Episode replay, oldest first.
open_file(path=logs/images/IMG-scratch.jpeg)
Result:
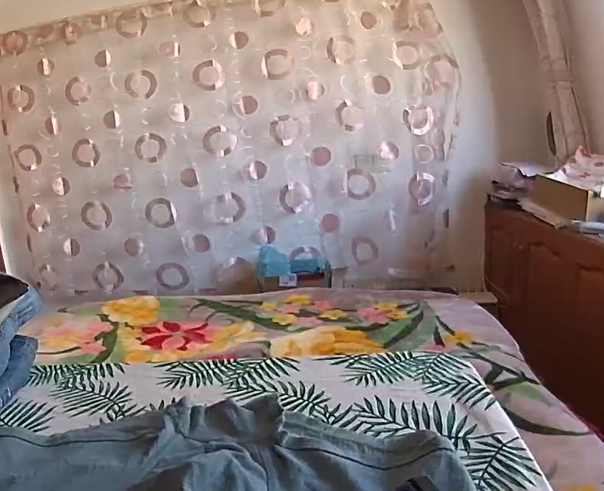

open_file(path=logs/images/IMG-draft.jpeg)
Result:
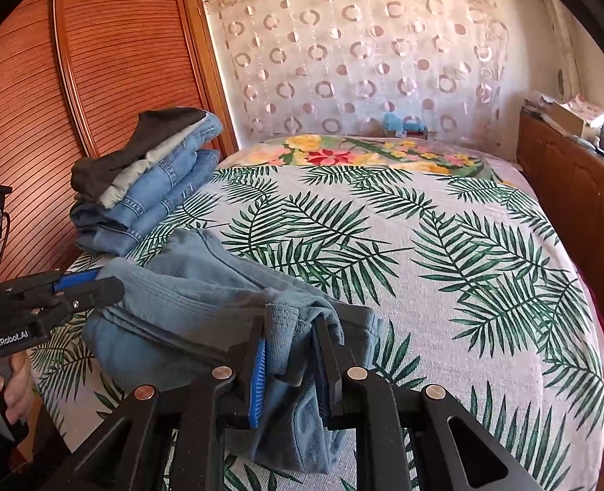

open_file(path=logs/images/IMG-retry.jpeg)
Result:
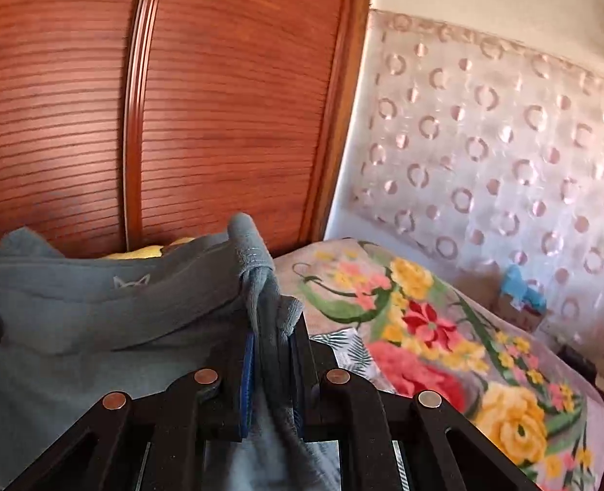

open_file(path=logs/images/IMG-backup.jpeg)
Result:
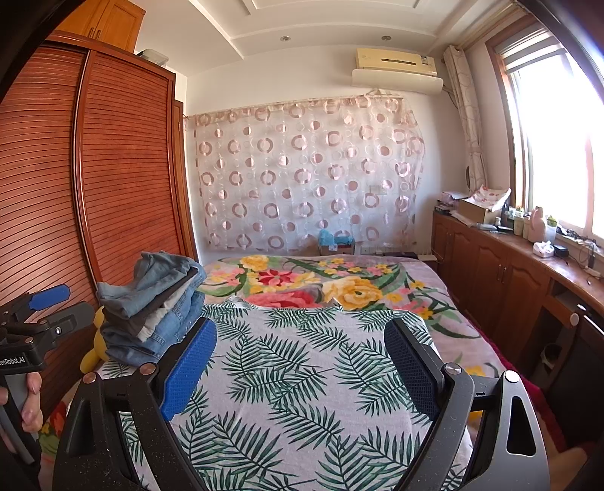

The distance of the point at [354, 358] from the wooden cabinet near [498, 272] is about 1.27 m.
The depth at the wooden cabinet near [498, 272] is 1.03 m.
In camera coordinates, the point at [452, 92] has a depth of 1.39 m.
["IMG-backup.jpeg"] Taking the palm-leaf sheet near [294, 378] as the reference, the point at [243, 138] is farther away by 1.63 m.
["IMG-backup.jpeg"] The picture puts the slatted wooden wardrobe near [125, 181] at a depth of 0.88 m.
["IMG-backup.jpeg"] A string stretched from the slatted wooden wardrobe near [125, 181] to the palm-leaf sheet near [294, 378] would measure 1.14 m.
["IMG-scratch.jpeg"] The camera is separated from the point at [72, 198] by 2.03 m.
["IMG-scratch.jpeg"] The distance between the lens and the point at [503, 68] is 2.02 m.
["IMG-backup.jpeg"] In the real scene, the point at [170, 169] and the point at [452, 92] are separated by 2.39 m, point to point.
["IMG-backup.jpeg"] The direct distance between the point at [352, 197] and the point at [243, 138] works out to 1.13 m.
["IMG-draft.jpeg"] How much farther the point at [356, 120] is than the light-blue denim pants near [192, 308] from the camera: 1.65 m.
